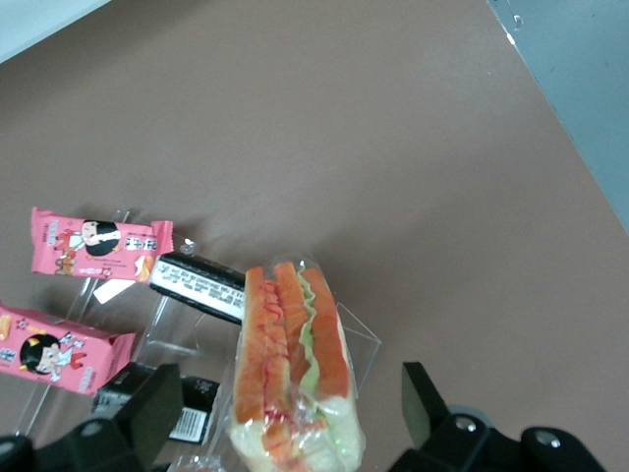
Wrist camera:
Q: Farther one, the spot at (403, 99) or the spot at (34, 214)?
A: the spot at (403, 99)
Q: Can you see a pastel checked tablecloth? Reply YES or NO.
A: NO
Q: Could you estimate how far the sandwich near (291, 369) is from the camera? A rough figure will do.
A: 160mm
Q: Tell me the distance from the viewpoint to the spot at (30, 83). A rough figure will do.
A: 372mm
